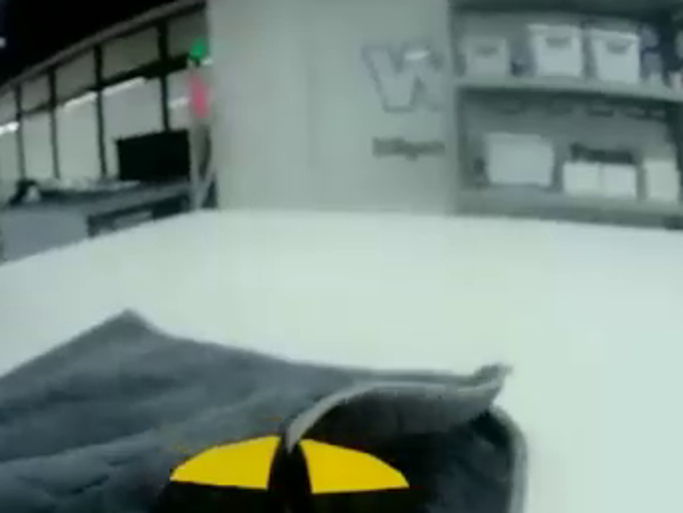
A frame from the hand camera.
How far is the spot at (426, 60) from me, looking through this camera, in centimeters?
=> Approximately 248.0 centimeters
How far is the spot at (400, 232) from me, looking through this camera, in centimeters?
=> Approximately 84.2 centimeters
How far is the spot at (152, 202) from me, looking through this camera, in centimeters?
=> Approximately 247.8 centimeters
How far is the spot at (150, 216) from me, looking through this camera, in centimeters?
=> Approximately 248.1 centimeters
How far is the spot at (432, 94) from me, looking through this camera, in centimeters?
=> Approximately 252.8 centimeters
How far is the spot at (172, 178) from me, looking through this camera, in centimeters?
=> Approximately 287.9 centimeters
